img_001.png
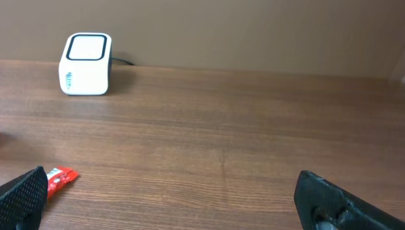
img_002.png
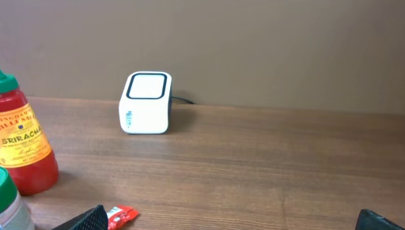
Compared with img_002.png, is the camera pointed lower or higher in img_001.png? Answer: lower
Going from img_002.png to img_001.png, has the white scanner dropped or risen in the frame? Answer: risen
